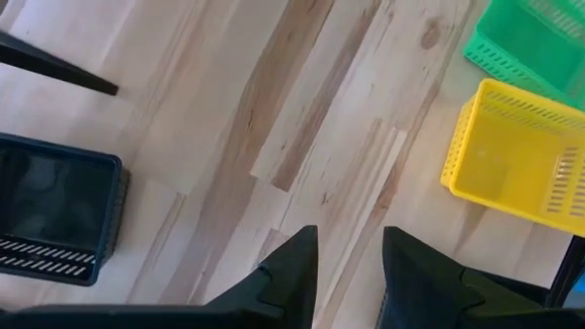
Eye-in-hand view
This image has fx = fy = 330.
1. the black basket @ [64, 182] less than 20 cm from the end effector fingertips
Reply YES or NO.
NO
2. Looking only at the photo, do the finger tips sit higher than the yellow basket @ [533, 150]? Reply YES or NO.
NO
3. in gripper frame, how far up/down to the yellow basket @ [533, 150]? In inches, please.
Down: 1.3 in
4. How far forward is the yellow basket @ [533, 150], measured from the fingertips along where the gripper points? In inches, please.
Around 10.4 in
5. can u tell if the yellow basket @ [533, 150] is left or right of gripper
Right
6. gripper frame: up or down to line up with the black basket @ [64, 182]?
Down
